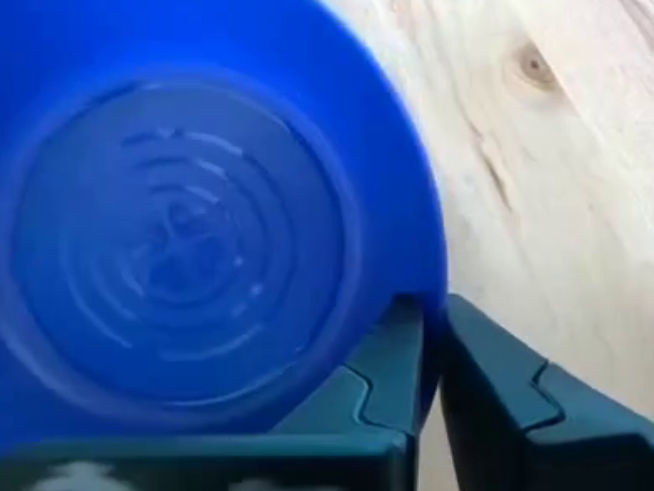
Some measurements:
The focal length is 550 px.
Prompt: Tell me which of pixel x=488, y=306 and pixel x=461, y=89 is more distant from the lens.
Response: pixel x=461, y=89

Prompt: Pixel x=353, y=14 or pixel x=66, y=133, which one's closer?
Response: pixel x=66, y=133

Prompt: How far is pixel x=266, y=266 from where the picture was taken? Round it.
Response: 14 cm

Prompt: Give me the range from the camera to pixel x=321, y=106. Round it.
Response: 13 cm

